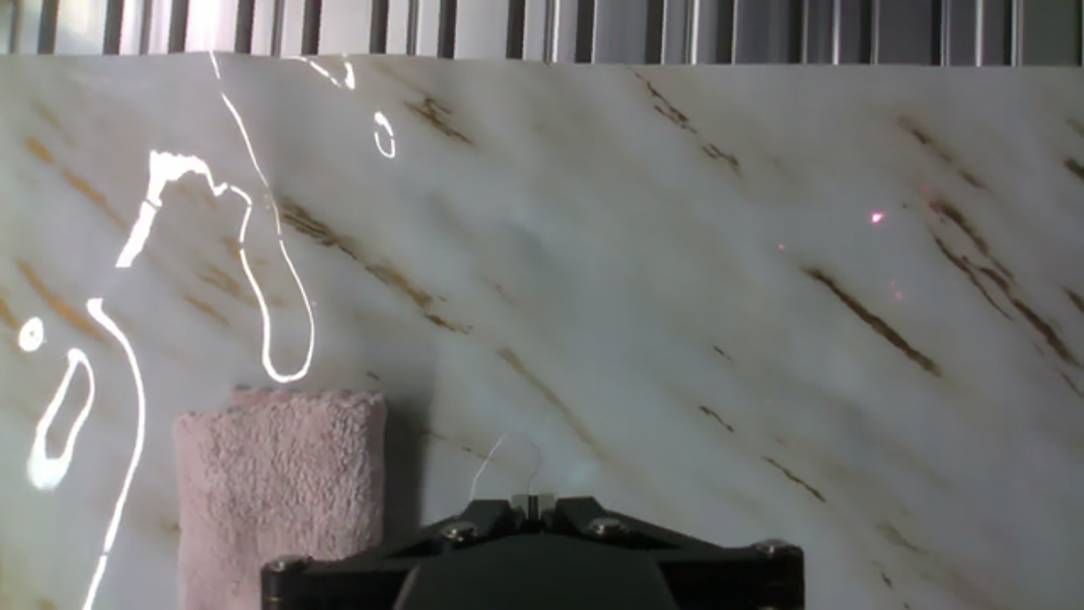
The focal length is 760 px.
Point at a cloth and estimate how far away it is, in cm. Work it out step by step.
Pixel: (278, 492)
Edge pixels: (180, 498), (383, 498)
Size in the image = 383 − 180 = 203 px
True size ≈ 9.7 cm
Depth = focal length × true size ÷ size in the image = 760 × 9.7 ÷ 203 = 36.3 cm
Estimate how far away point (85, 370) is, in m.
0.423
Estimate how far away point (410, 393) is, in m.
0.420
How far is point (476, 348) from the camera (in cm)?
42.2
